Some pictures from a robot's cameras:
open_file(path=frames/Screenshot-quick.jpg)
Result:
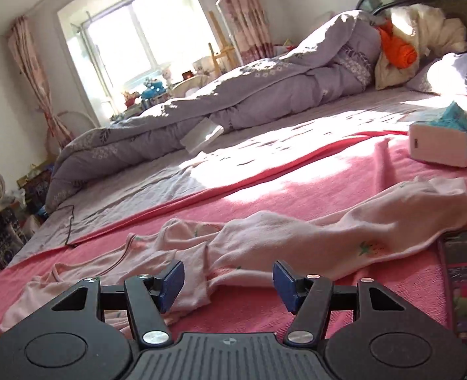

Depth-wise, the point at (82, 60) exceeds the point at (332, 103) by 142.1 cm.
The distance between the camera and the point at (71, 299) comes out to 6.8 cm.
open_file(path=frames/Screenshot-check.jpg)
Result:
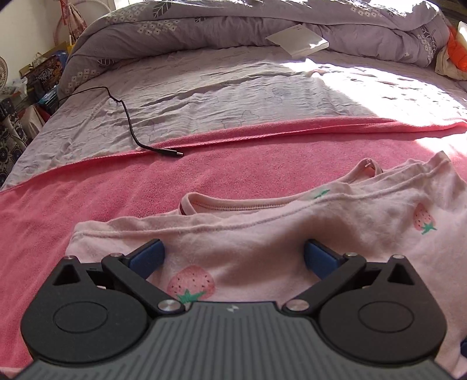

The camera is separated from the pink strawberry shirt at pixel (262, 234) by 14.0 cm.
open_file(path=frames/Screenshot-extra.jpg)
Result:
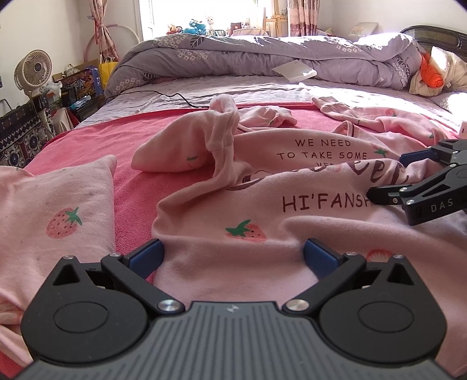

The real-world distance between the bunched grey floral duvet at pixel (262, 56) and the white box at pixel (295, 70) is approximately 17.0 cm.
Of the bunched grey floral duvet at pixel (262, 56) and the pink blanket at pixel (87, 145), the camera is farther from the bunched grey floral duvet.
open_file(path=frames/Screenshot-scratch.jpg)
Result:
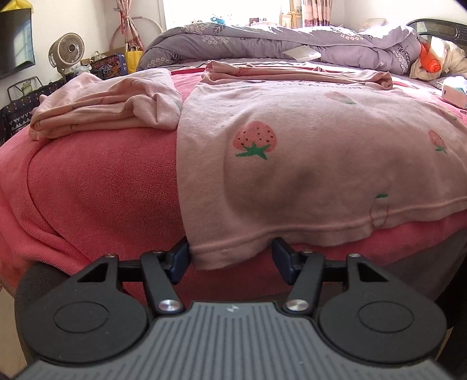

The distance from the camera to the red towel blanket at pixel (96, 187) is 13.9 cm.
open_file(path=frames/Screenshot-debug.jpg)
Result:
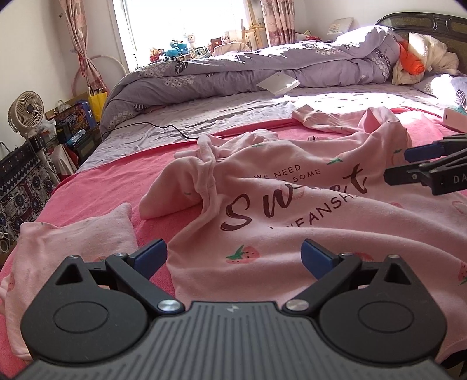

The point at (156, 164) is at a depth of 43.3 cm.
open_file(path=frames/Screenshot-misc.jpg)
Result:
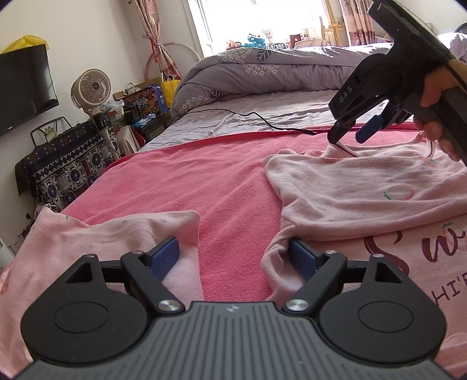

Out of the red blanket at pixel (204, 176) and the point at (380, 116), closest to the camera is the point at (380, 116).
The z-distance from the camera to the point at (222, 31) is 248.1 cm.
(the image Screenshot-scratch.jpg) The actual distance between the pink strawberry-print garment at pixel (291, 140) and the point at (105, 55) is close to 241.8 cm.
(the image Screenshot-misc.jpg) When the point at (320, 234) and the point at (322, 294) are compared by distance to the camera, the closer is the point at (322, 294).
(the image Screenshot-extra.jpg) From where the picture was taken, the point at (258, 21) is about 189.6 cm away.
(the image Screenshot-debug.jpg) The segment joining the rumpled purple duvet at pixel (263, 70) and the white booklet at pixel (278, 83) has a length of 13.1 cm.
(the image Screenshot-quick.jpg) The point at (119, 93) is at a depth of 272.9 cm.
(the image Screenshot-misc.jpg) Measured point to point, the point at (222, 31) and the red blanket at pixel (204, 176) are 309.7 cm apart.
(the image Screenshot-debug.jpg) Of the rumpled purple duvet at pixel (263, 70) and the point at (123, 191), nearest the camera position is the point at (123, 191).
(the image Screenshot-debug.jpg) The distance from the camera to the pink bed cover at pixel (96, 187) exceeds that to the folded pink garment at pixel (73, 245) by 21.5 cm.
